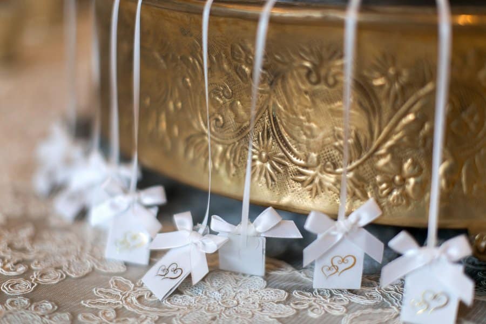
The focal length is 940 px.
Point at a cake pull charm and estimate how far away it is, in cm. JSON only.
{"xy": [342, 247], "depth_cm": 41.7}
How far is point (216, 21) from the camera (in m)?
0.424
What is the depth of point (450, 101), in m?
0.401
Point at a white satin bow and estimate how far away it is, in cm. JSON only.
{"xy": [261, 226], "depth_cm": 42.4}
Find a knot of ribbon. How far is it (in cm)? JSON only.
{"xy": [431, 256], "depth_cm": 39.5}
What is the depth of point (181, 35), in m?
0.442
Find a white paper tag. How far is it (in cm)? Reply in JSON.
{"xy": [168, 272], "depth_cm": 42.5}
